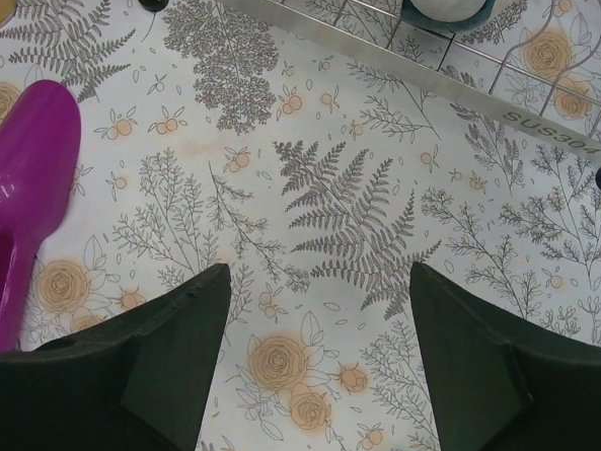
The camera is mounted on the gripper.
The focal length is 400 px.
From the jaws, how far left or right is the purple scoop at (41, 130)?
Left by 201 mm
